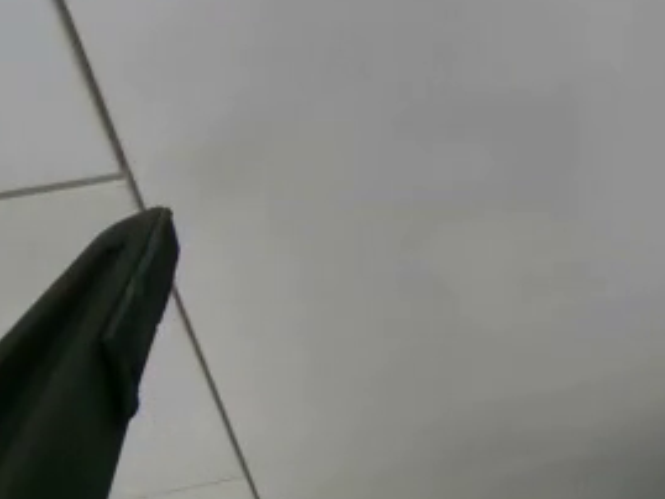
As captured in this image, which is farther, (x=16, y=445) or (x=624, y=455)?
(x=624, y=455)

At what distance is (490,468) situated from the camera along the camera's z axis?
39.6cm

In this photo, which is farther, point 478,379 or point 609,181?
point 478,379

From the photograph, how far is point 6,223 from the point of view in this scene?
21.7 cm

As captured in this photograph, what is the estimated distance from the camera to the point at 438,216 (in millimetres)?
239

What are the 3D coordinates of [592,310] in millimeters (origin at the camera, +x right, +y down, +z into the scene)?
(98, 23, 296)

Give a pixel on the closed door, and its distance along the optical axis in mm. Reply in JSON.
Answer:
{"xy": [483, 146], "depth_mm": 220}

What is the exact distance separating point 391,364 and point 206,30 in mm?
158

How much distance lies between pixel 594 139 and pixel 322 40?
0.285 feet

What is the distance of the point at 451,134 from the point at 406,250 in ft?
0.16

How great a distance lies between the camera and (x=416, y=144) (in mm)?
215

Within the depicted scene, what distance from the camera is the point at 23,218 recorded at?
0.22 metres

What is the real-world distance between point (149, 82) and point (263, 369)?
128mm

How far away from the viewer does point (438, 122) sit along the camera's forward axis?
0.21 m

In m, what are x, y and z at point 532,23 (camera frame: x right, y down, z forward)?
(0.048, -0.054, 0.190)

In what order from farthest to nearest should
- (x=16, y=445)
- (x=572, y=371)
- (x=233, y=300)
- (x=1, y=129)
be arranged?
1. (x=572, y=371)
2. (x=233, y=300)
3. (x=1, y=129)
4. (x=16, y=445)

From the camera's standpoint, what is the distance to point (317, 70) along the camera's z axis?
192mm

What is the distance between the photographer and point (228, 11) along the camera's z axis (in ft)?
0.58
